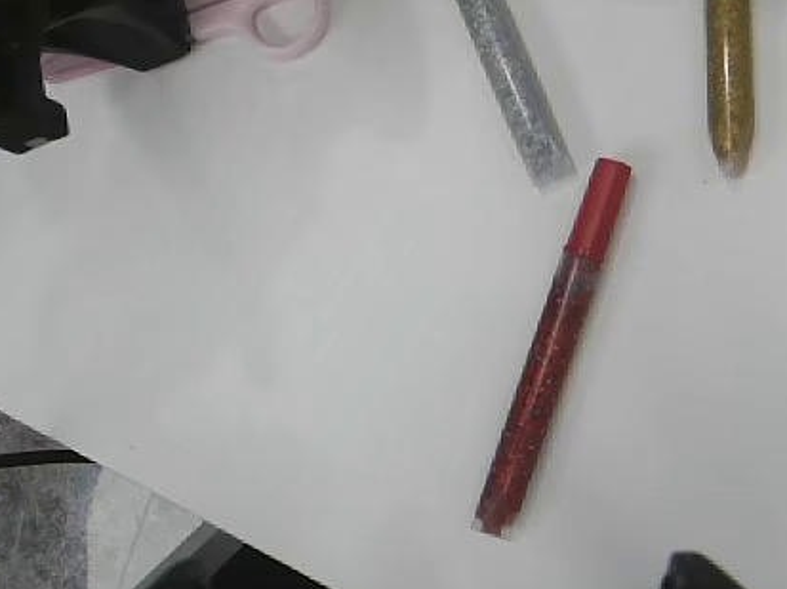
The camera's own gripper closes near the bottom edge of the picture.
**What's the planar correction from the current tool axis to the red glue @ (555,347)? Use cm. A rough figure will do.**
Shift 4 cm to the right and 4 cm down.

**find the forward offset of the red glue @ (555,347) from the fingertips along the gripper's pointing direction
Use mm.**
Around 185 mm to go.

